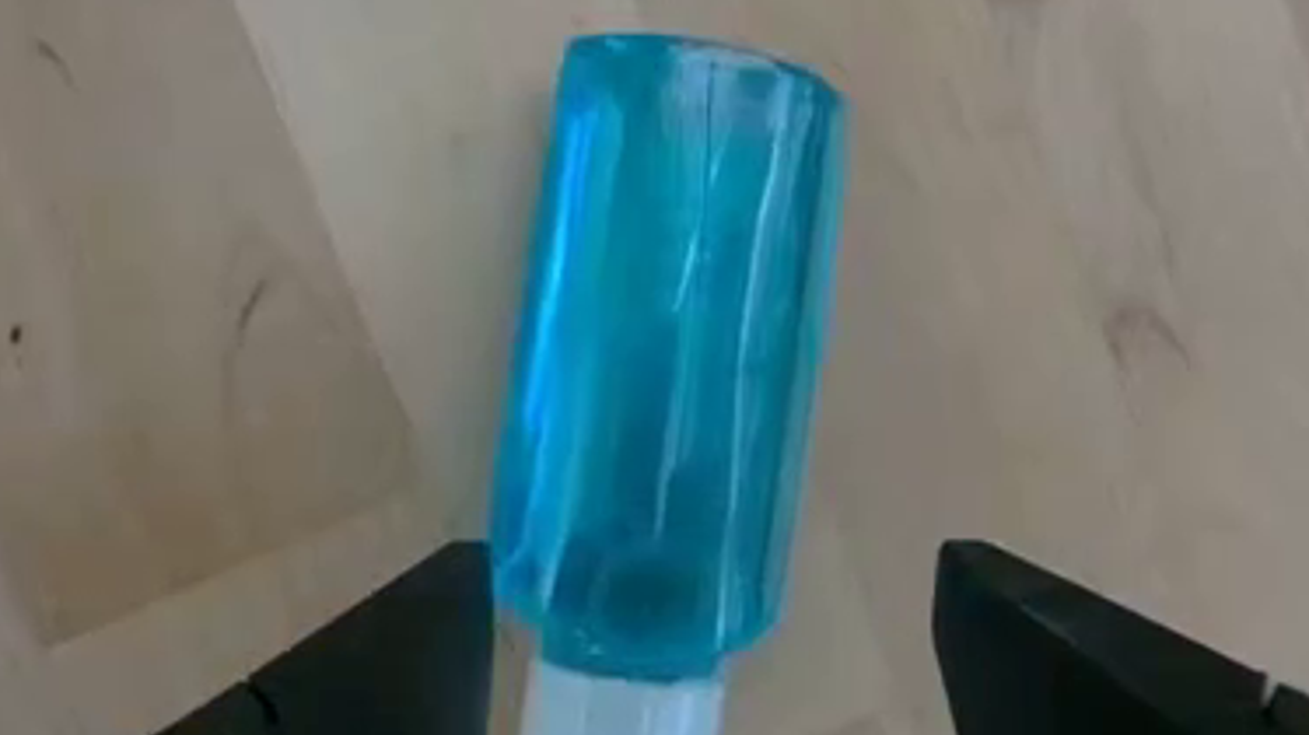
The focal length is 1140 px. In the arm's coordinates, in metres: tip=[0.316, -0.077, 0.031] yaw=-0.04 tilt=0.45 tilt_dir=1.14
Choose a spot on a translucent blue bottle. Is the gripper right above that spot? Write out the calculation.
Translucent blue bottle: at (666, 414)
Going straight down, the gripper lands at: (688, 573)
Error right in the image ~ -0.003 m
Error up in the image ~ 0.017 m
Image right, in the arm's axes = (cos(yaw), sin(yaw)) = (cos(-0.04), sin(-0.04)) = (0.999, -0.040)
Image up, in the arm's axes = (-sin(yaw), cos(yaw)) = (0.040, 0.999)
Move = error right * image right + error up * image up = -0.003 * (0.999, -0.040) + 0.017 * (0.040, 0.999) = (-0.002, 0.017) m
New position = tip + move = (0.316, -0.077) + (-0.002, 0.017) = (0.314, -0.060) m
Distance to move = sqrt((-0.002)**2 + 0.017**2) = 0.017 m
Lined up (within 0.02 m)? 0.017 < 0.02, so yes
